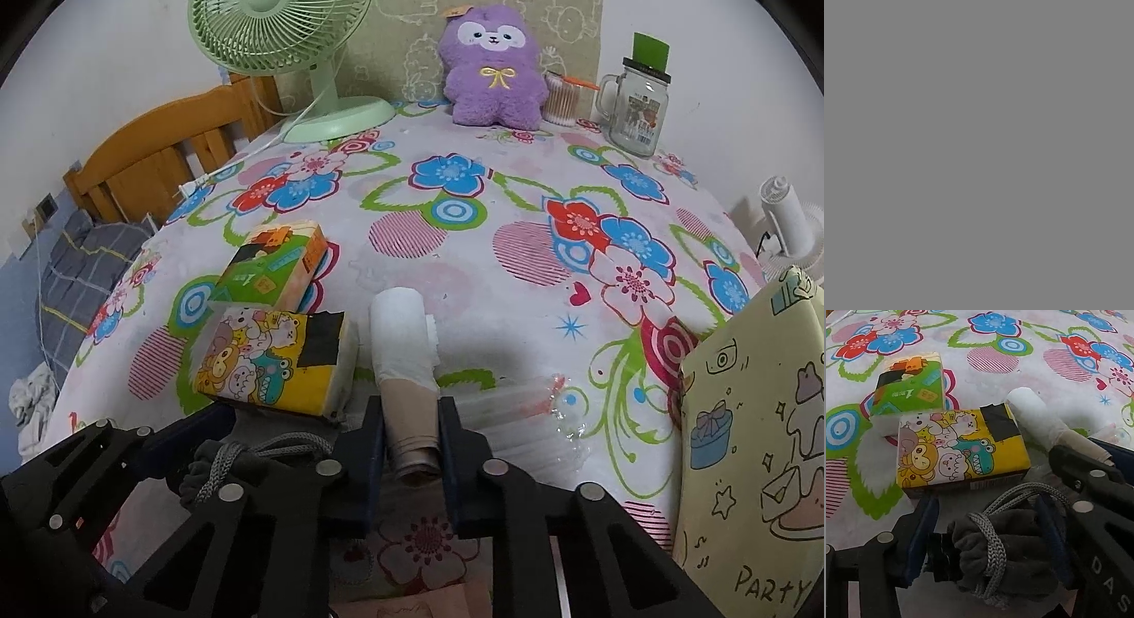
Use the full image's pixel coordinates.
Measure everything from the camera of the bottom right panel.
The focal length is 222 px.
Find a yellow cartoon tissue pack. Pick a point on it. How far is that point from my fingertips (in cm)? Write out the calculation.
Where the fingertips would meet: pixel (984, 496), depth ≈ 13.1 cm
Yellow cartoon tissue pack: pixel (961, 450), depth ≈ 12.3 cm
Ahead = object depth - fingertip depth = 12.3 - 13.1 = -0.8 cm
Right of the fingertips ≈ -1.3 cm
Down from the fingertips ≈ -2.8 cm
Straight-line distance = √(ahead² + right² + down²) = √((-0.8)² + (-1.3)² + (-2.8)²) = 3.2 cm
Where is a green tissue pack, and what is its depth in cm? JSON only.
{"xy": [911, 389], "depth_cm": 14.9}
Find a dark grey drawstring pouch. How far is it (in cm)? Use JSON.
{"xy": [1008, 550], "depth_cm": 8.2}
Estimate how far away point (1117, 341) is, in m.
0.299
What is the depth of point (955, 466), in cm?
11.7
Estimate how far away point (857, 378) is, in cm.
19.2
